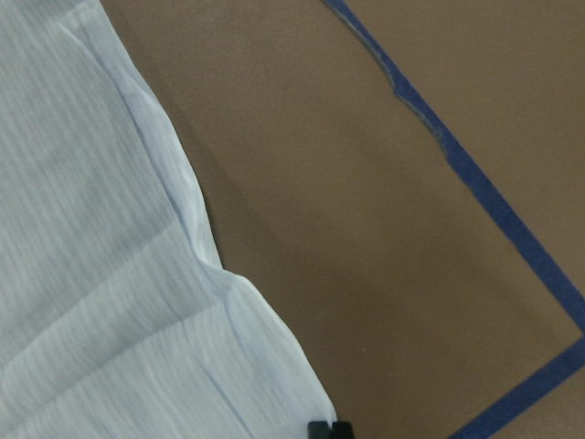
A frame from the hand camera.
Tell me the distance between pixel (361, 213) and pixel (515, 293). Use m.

0.076 m

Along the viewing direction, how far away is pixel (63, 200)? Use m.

0.204 m

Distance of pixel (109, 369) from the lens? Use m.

0.193 m

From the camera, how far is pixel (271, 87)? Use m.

0.205 m

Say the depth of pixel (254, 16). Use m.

0.210 m

